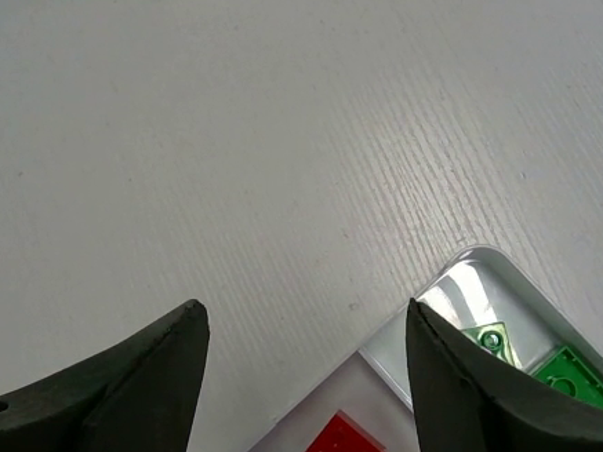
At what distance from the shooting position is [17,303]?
32.5 cm

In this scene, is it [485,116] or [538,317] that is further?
[485,116]

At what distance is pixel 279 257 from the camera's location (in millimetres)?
301

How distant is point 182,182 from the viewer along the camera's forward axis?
320 mm

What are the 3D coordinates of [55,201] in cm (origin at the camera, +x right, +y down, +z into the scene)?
(-14.8, -1.4, 33.3)

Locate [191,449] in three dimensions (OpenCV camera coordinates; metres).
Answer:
(-0.060, 0.122, 0.290)

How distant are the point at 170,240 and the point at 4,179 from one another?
0.117 meters

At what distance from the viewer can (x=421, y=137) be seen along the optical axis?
0.300 meters

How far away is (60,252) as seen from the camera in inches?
12.84

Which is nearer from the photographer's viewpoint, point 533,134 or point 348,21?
point 533,134

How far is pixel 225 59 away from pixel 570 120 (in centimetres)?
19.9

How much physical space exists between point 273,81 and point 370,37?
0.061 metres

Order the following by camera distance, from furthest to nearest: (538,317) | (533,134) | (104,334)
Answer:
(104,334), (533,134), (538,317)

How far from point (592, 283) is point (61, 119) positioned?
1.053 feet

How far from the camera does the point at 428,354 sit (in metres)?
0.115

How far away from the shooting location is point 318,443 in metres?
0.257

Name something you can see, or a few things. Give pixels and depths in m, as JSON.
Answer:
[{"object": "white three-compartment plastic tray", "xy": [480, 261], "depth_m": 0.278}]

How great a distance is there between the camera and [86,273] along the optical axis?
32.1cm
